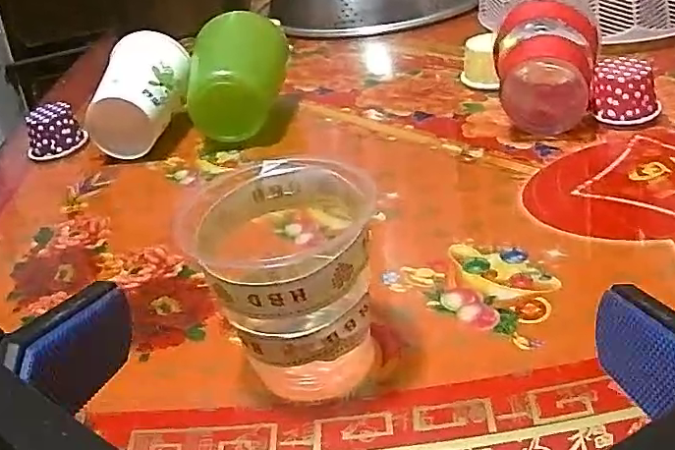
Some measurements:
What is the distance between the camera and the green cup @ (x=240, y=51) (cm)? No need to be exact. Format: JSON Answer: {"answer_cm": 49}
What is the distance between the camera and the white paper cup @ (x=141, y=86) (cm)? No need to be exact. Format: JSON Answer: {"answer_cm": 48}
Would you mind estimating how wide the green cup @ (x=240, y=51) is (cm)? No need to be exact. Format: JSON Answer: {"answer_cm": 6}
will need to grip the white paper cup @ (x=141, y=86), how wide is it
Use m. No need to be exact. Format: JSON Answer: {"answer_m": 0.06}
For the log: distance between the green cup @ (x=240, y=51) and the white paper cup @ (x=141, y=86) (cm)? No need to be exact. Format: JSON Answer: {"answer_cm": 7}
